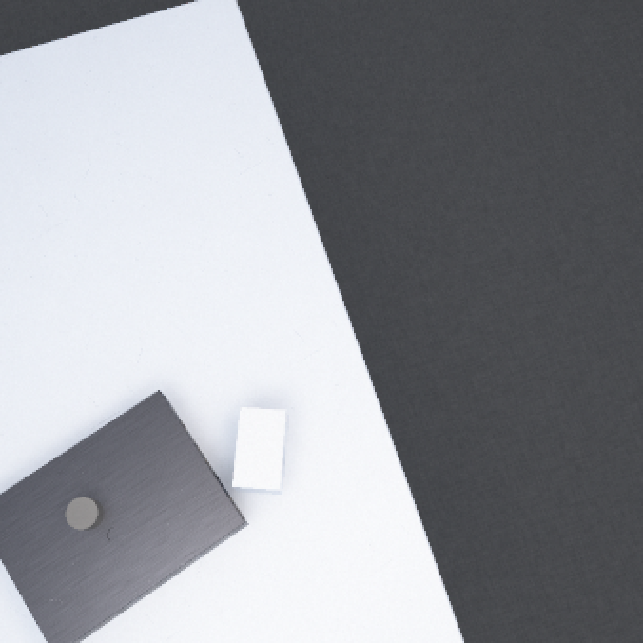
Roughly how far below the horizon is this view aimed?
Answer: 75°
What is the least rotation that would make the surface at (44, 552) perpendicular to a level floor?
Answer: 90°
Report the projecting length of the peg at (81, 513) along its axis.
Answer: 0.025 meters
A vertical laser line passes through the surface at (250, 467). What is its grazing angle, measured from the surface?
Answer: 90°
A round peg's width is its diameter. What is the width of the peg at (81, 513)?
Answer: 0.030 meters
